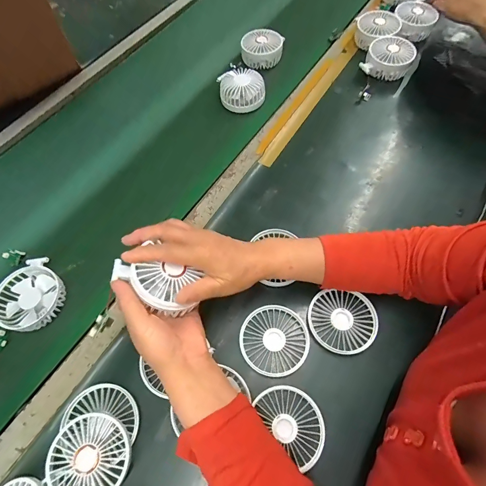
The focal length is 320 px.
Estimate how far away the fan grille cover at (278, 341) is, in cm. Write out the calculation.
Endpoints: (274, 304), (274, 378)
Real size ≈ 9.8 cm
Size in pixels = 378 - 304 = 74 px
Distance from the camera = focal length * real size / size in pixels = 320 * 9.8 / 74 = 42.4 cm
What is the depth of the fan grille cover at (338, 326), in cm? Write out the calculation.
Endpoints: (307, 322), (378, 322)
Real size ≈ 9.6 cm
Size in pixels = 378 - 307 = 71 px
Distance from the camera = focal length * real size / size in pixels = 320 * 9.6 / 71 = 43.3 cm
